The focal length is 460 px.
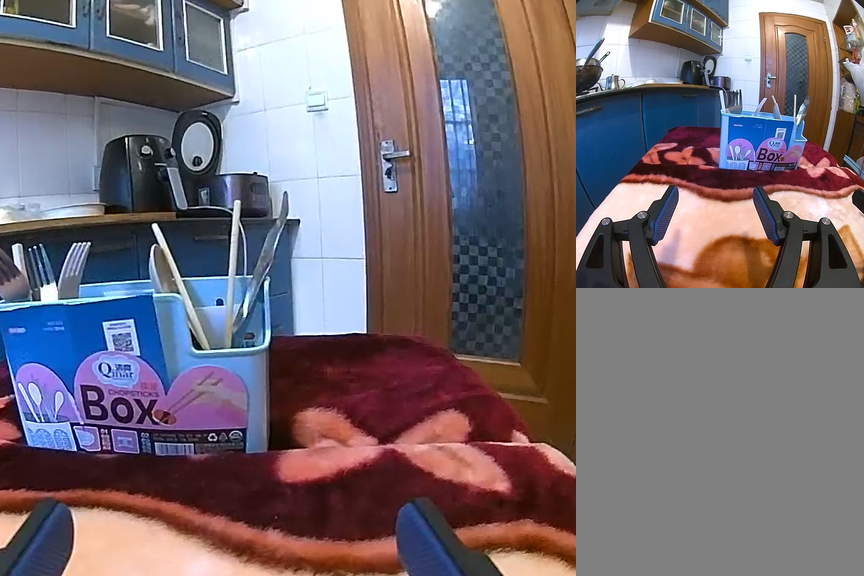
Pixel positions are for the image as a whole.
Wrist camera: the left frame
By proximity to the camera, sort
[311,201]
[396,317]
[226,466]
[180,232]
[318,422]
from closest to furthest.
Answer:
[226,466] < [318,422] < [180,232] < [396,317] < [311,201]

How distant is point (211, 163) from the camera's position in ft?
5.749

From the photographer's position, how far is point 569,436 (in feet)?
4.213

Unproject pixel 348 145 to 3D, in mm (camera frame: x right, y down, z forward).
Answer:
(223, -515, 1573)

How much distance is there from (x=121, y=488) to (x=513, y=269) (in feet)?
4.634

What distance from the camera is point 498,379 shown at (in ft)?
4.603

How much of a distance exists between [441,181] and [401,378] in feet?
3.853

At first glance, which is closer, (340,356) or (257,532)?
(257,532)

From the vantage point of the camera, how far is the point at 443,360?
18.13 inches

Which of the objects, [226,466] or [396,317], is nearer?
[226,466]

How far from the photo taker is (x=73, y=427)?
275 mm

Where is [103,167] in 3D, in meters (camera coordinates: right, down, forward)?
(-0.567, -0.406, 1.333)

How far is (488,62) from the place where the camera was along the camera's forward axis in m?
1.291

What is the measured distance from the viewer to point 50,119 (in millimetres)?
1318

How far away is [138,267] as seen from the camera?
1038mm

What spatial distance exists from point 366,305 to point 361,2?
3.758 feet

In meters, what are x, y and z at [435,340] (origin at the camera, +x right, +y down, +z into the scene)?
(0.506, 0.163, 1.494)

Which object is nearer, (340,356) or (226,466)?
(226,466)

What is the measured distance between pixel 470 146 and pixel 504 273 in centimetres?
42.2

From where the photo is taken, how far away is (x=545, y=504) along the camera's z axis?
0.197 meters

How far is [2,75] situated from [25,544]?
56.21 inches

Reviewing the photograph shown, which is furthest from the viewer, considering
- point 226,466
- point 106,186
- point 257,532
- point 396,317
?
point 396,317

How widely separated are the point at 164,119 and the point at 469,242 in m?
1.277
